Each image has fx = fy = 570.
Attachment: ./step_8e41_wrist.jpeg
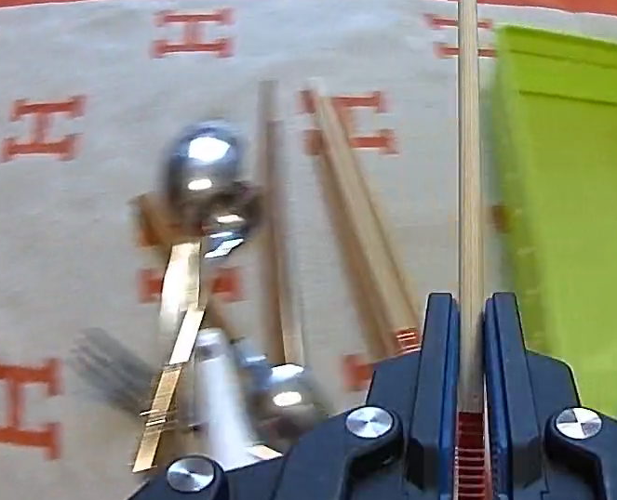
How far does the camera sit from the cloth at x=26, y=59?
Close to 31.7 centimetres.
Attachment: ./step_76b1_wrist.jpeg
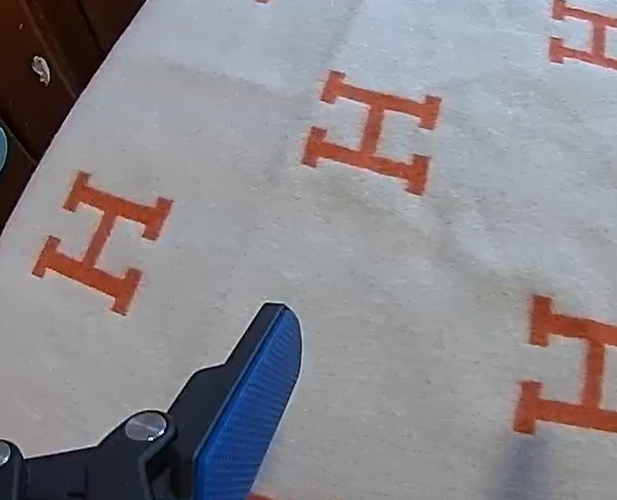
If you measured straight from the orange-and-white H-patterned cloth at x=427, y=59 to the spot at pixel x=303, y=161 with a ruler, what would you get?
Just about 6.8 centimetres.
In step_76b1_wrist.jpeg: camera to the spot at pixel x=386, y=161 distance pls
Around 20.1 centimetres.
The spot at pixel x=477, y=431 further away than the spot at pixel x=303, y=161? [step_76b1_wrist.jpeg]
no
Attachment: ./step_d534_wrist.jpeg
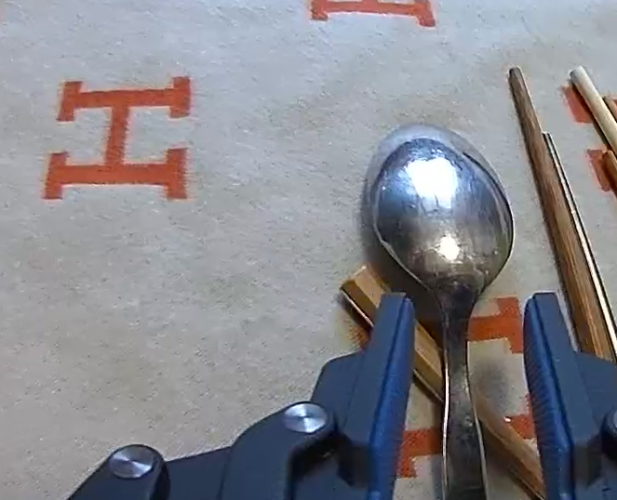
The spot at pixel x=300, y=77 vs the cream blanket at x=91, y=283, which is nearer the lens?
I'd say the cream blanket at x=91, y=283.
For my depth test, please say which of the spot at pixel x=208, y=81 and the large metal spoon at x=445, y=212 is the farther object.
The spot at pixel x=208, y=81 lies farther out.
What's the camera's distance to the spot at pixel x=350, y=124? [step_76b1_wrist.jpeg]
The camera is 20.9 centimetres from the spot at pixel x=350, y=124.
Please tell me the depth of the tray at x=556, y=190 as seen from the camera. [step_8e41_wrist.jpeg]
About 28.3 centimetres.
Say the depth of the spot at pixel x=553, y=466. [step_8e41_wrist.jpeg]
Roughly 6.9 centimetres from the viewpoint.
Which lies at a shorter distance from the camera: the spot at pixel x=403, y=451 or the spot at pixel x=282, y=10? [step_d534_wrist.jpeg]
The spot at pixel x=403, y=451, it seems.
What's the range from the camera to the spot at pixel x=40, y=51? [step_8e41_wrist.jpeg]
Looks like 32.0 centimetres.
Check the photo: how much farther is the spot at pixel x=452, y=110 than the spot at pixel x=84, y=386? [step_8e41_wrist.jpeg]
I'd say 7.4 centimetres.
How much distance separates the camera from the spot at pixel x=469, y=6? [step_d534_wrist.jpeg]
Close to 19.9 centimetres.
